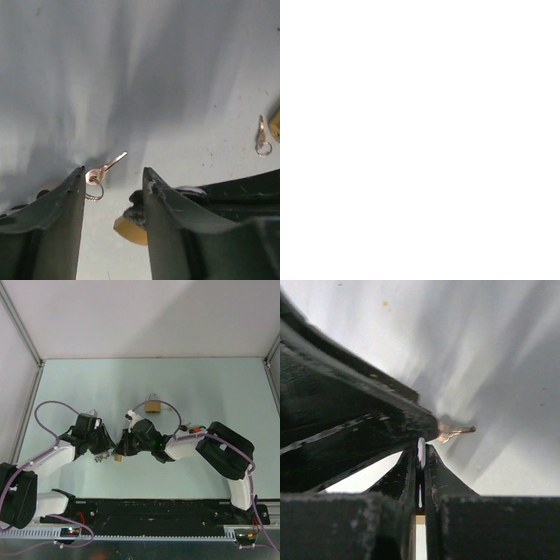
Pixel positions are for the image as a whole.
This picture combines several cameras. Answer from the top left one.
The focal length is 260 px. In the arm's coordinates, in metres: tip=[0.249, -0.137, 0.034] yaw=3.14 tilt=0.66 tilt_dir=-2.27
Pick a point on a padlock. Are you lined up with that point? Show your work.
Padlock: pixel (129, 232)
Spot straight below the gripper: (95, 155)
Gap right in the picture ≈ 0.011 m
Gap up in the picture ≈ -0.047 m
Picture right, in the arm's axes = (cos(yaw), sin(yaw)) = (cos(3.14), sin(3.14)) = (-1.000, 0.002)
Picture up, in the arm's axes = (-sin(yaw), cos(yaw)) = (-0.002, -1.000)
Move = gap right * picture right + gap up * picture up = 0.011 * (-1.000, 0.002) + (-0.047) * (-0.002, -1.000) = (-0.011, 0.047) m
Target = tip + move = (0.249, -0.137) + (-0.011, 0.047) = (0.238, -0.090) m
Length of the move = sqrt((-0.011)^2 + 0.047^2) = 0.048 m
Lined up (within 0.02 m)? 0.048 >= 0.02, so no
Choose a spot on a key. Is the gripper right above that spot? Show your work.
Key: pixel (106, 168)
Spot straight below the gripper: (95, 155)
Gap right in the picture ≈ 0.009 m
Gap up in the picture ≈ -0.013 m
Picture right, in the arm's axes = (cos(yaw), sin(yaw)) = (cos(3.14), sin(3.14)) = (-1.000, 0.002)
Picture up, in the arm's axes = (-sin(yaw), cos(yaw)) = (-0.002, -1.000)
Move = gap right * picture right + gap up * picture up = 0.009 * (-1.000, 0.002) + (-0.013) * (-0.002, -1.000) = (-0.009, 0.013) m
Target = tip + move = (0.249, -0.137) + (-0.009, 0.013) = (0.240, -0.124) m
Length of the move = sqrt((-0.009)^2 + 0.013^2) = 0.016 m
Lined up (within 0.02 m)? 0.016 < 0.02, so yes
